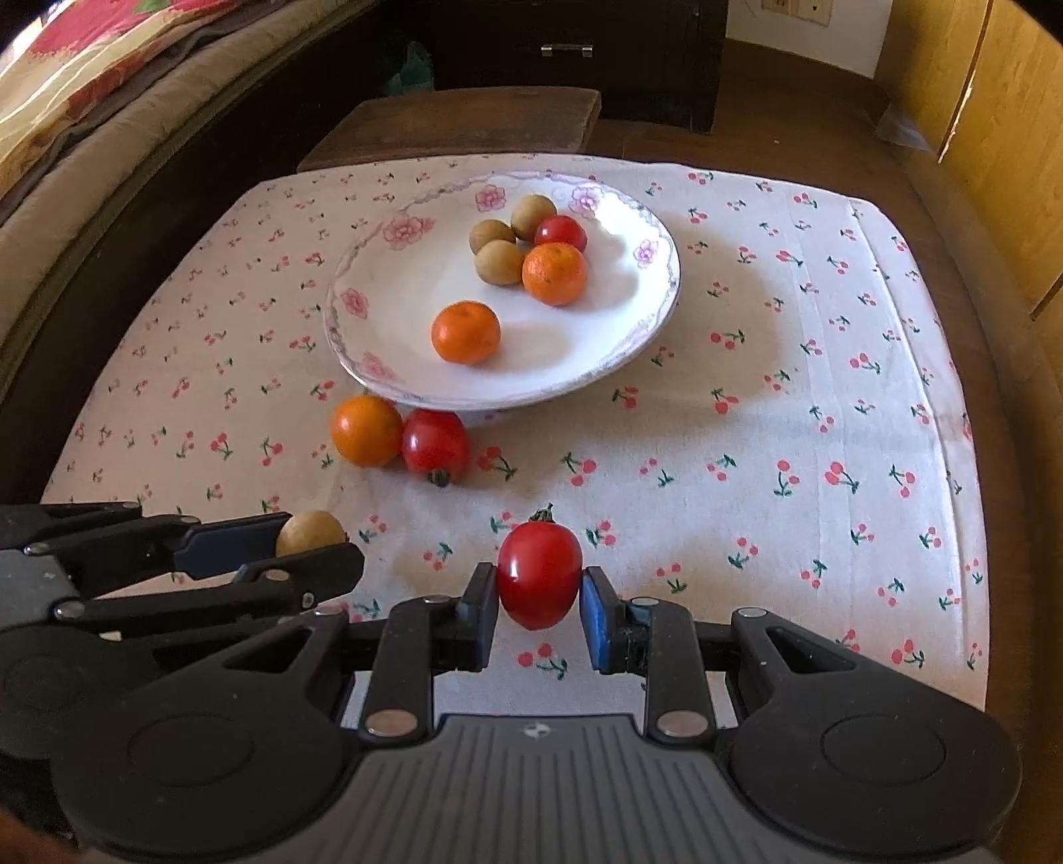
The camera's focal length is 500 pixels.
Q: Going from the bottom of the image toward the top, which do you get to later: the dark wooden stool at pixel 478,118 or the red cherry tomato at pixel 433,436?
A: the dark wooden stool
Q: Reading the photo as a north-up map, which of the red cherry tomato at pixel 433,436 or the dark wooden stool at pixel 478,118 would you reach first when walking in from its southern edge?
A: the red cherry tomato
